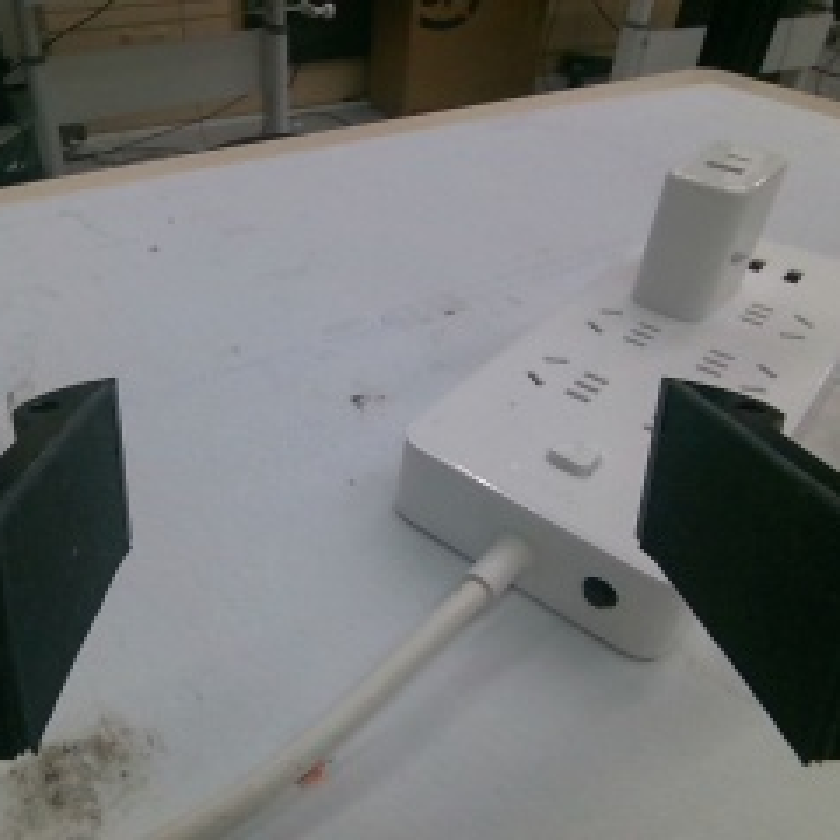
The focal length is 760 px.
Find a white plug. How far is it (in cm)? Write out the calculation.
Position in the image: (712, 215)
Endpoints: (671, 317), (738, 144)
Apparent size = √((738 − 671)² + (317 − 144)²) = 186 px
Physical size ≈ 6.3 cm
Depth = focal length × physical size ÷ apparent size = 760 × 6.3 ÷ 186 = 25.7 cm
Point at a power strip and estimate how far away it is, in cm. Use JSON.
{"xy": [526, 449], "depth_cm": 21.1}
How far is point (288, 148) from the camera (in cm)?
48.7
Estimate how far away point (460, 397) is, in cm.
22.9
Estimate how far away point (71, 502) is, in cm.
8.7
